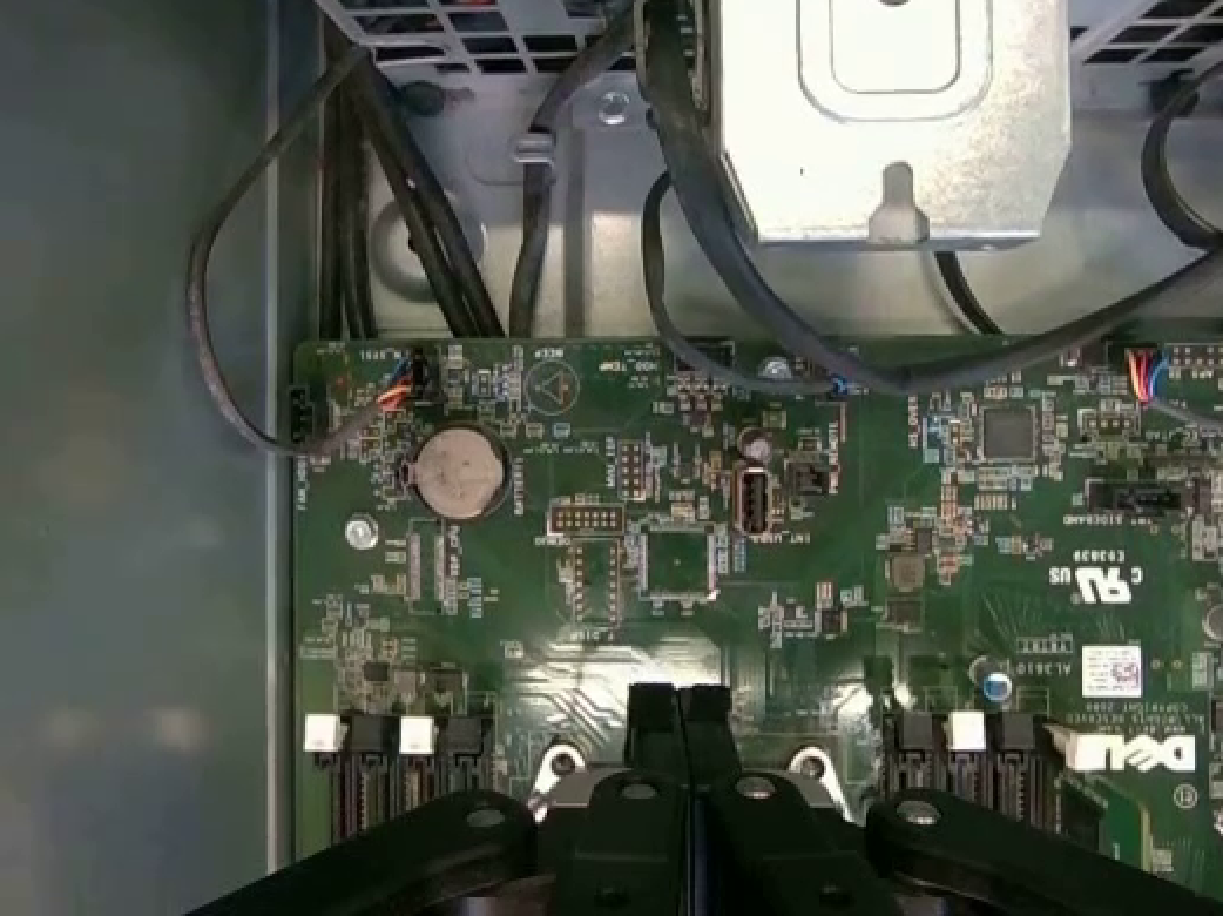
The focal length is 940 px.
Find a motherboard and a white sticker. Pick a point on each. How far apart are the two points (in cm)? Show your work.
Motherboard: pixel (1057, 604), depth ≈ 20.6 cm
White sticker: pixel (1109, 668), depth ≈ 20.5 cm
Difference in the image plane ≈ 1.8 cm
Depth difference = 20.6 − 20.5 = 0.1 cm
Straight-line distance = √(difference in the image plane² + depth difference²) = √(1.8² + 0.1²) = 1.8 cm
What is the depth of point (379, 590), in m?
0.213
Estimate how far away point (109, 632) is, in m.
0.150
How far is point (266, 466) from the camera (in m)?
0.207
